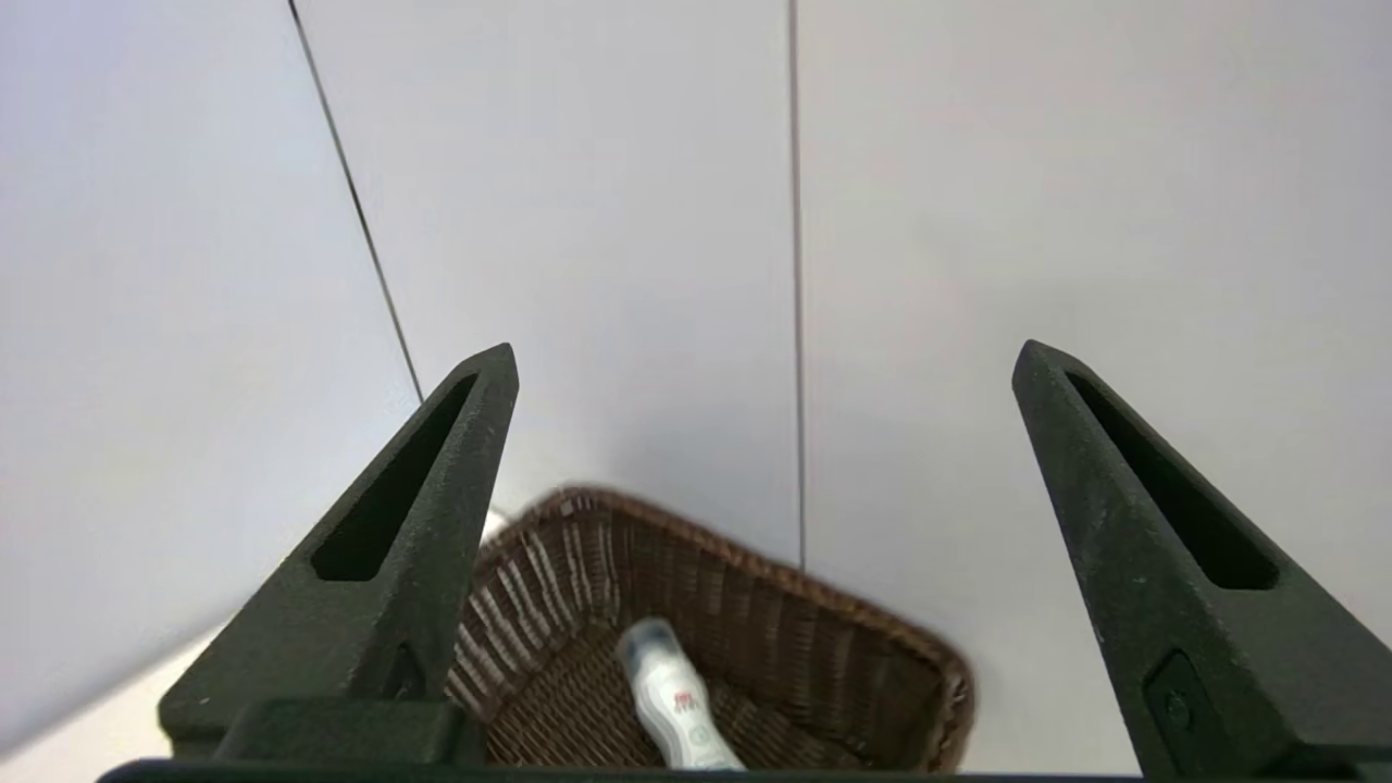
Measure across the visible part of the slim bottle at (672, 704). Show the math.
Actual span: about 4.6 cm
Endpoints: (638, 721), (706, 688)
Apparent span = sqrt((706 - 638)^2 + (721 - 688)^2) = 76 px
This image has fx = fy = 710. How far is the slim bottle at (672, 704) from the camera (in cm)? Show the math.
Distance from the camera = focal length * actual span / apparent span = 710 * 4.6 / 76 = 43.0 cm
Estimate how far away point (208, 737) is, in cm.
6.0
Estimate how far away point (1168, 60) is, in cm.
20.4
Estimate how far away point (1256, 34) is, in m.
0.190
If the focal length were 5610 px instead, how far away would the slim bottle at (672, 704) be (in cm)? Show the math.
Distance from the camera = focal length * actual span / apparent span = 5610 * 4.6 / 76 = 339.6 cm
